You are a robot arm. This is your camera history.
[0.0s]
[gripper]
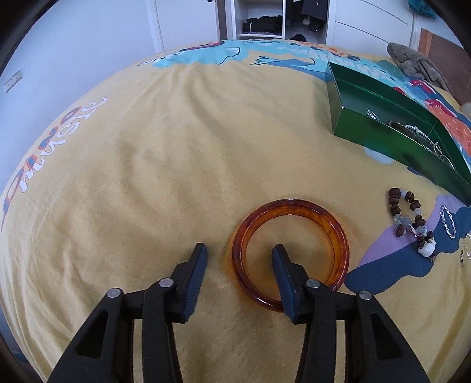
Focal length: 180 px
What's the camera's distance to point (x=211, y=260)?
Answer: About 10.3 cm
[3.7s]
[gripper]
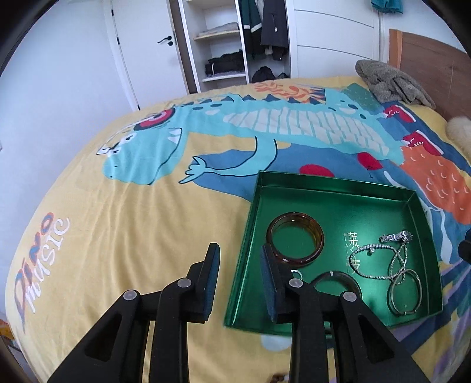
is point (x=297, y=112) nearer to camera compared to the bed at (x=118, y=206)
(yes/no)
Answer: No
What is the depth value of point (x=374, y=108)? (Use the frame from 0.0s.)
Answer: About 20.3 cm
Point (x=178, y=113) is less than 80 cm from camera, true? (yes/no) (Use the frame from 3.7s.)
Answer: Yes
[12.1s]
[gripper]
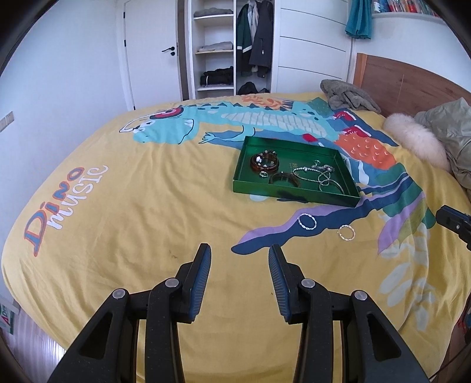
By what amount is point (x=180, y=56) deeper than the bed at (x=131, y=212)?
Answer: About 106.2 cm
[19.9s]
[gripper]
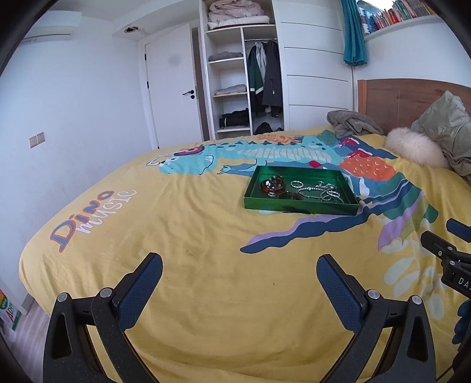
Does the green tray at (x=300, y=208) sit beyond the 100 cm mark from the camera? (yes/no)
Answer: No
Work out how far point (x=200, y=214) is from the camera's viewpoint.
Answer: About 46.4 cm
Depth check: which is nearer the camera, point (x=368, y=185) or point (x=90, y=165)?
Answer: Point (x=368, y=185)
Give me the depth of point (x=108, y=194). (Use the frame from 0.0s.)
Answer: About 12.9 cm
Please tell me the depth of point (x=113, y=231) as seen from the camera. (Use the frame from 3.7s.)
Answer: About 26.8 cm
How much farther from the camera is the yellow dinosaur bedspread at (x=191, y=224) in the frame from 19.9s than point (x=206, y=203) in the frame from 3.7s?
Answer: 14.4 cm
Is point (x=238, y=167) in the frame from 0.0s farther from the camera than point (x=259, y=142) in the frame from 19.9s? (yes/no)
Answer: No
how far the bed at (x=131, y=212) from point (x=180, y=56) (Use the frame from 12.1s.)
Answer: About 194.0 cm
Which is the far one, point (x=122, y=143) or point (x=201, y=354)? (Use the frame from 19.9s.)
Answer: Point (x=122, y=143)
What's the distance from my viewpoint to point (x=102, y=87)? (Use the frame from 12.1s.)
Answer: About 133.8 cm
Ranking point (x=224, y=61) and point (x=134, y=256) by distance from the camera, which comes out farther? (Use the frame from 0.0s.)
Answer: Point (x=224, y=61)
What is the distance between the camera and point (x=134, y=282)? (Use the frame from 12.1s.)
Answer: About 24.3 cm
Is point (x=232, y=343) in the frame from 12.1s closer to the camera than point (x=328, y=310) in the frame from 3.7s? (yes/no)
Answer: No
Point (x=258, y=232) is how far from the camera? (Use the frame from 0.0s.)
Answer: About 11.4 cm
